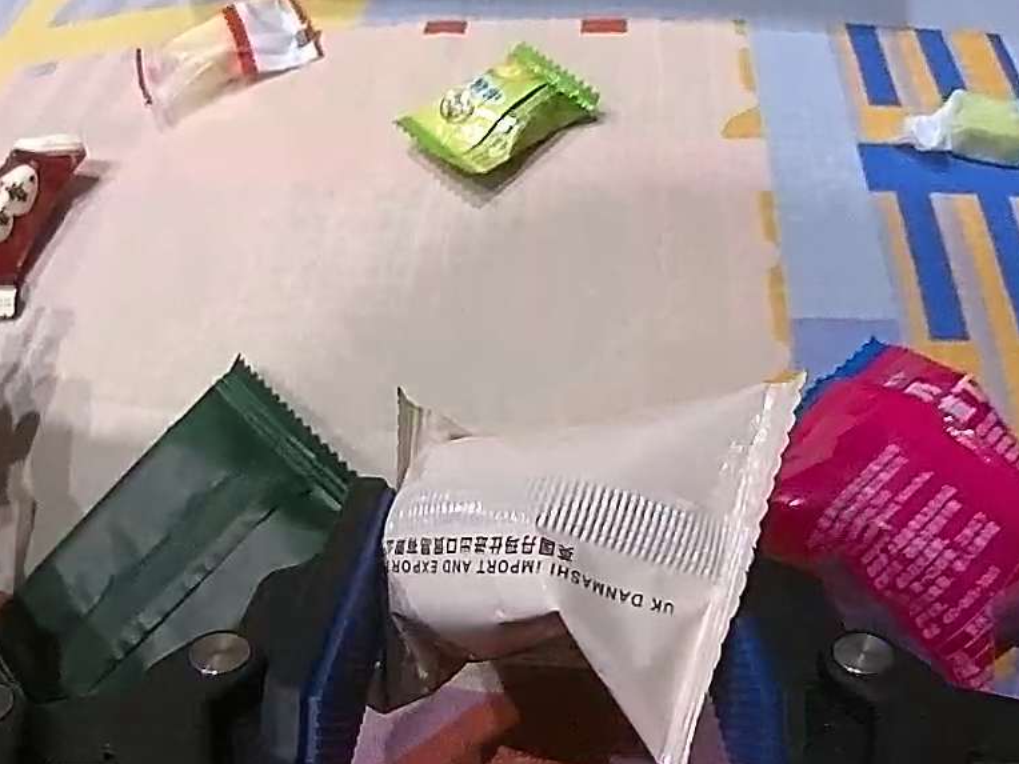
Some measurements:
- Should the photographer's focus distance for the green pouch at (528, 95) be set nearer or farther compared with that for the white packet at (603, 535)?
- Farther
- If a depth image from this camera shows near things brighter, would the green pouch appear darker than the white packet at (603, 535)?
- Yes
